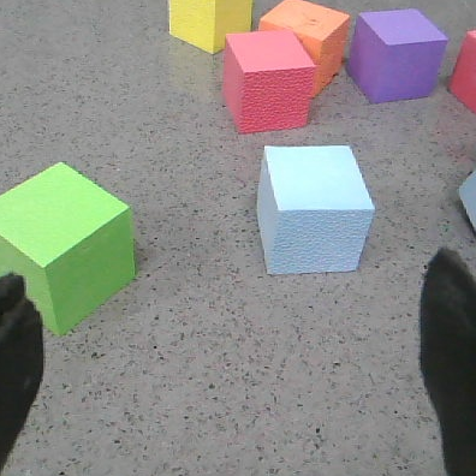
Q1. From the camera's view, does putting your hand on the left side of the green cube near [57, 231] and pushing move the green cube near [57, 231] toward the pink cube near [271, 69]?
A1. Yes

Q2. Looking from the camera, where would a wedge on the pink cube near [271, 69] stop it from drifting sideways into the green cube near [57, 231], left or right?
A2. Left

